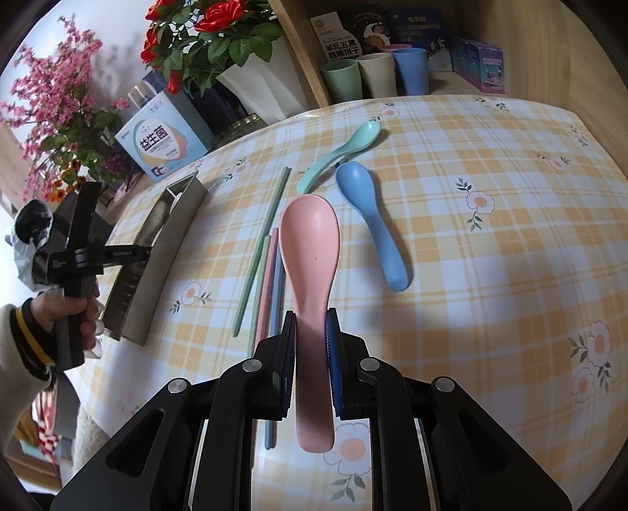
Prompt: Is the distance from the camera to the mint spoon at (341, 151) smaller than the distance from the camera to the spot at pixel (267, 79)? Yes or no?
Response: yes

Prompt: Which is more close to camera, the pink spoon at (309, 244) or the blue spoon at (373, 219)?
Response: the pink spoon

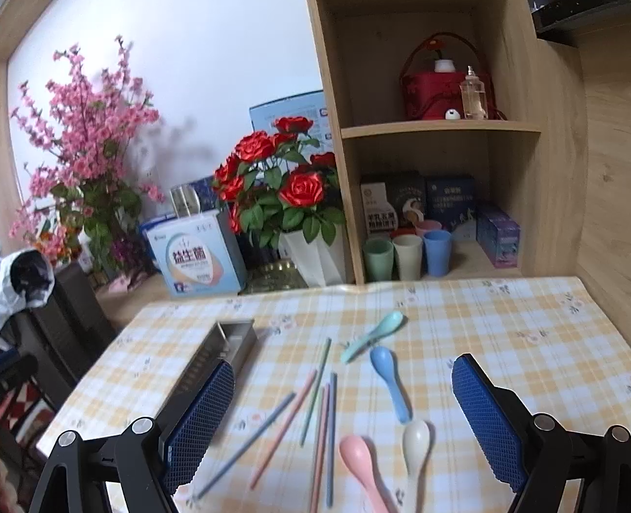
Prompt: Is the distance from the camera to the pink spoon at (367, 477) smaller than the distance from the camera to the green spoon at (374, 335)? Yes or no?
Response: yes

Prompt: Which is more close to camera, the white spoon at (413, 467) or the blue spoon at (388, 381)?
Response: the white spoon

